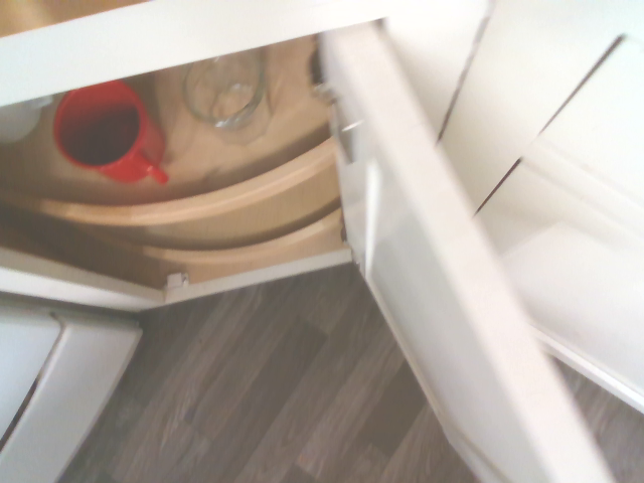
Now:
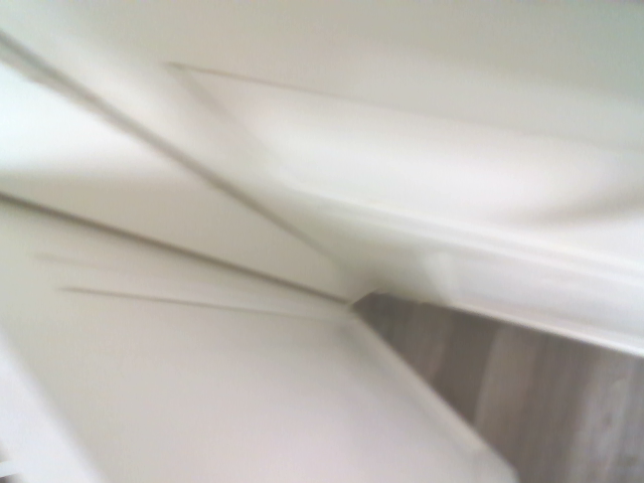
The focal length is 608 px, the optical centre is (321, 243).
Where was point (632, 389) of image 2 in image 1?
[570, 402]
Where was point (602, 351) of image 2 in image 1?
[557, 364]
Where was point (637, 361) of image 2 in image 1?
[582, 381]
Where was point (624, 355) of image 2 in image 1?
[574, 373]
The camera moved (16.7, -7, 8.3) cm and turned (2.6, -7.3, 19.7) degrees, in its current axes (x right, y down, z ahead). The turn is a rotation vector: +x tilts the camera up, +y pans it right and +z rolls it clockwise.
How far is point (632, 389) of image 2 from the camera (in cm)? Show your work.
Same point in image 1: (570, 402)
Lens distortion: small
Without the rotation = (570, 402) rotated by (-2.6, 7.3, -19.7) degrees = (716, 328)
Parallax in x = 716 - 632 = 84 px
Pixels from centre = 716 - 321 = 395 px
Depth = (focal length * move right - pixels from centre * move ahead) / parallax = (608 * 16.7 - 395 * 8.3) / 84 = (10153.6 - 3278.5) / 84 = 6875.1 / 84 = 81.8 cm
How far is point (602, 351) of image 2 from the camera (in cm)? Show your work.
Same point in image 1: (557, 364)
Lens distortion: small
Without the rotation = (557, 364) rotated by (-2.6, 7.3, -19.7) degrees = (687, 294)
Parallax in x = 687 - 602 = 85 px
Pixels from centre = 687 - 321 = 366 px
Depth = (focal length * move right - pixels from centre * move ahead) / parallax = (608 * 16.7 - 366 * 8.3) / 85 = (10153.6 - 3037.8) / 85 = 7115.8 / 85 = 83.7 cm
